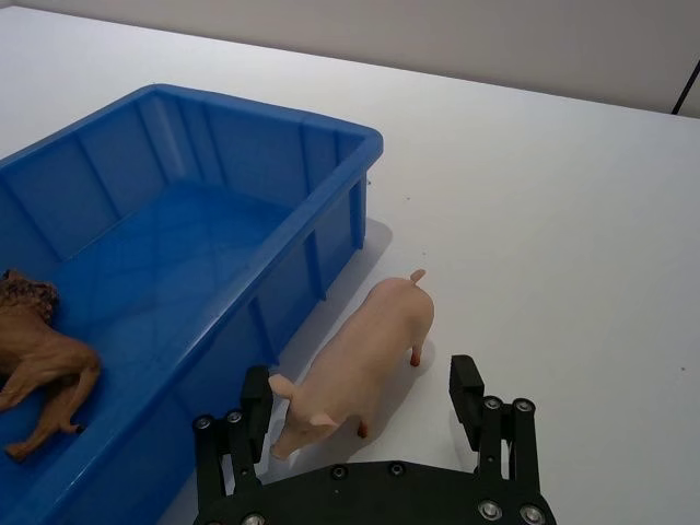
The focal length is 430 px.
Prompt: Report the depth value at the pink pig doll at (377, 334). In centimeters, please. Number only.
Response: 17.8

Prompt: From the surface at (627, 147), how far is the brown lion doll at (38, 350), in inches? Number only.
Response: 16.9

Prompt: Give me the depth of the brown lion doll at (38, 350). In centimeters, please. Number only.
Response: 19.5

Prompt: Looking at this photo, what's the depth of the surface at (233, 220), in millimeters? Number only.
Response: 297

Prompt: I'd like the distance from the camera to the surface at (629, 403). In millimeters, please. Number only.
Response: 202

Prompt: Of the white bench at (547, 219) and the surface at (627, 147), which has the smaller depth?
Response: white bench at (547, 219)

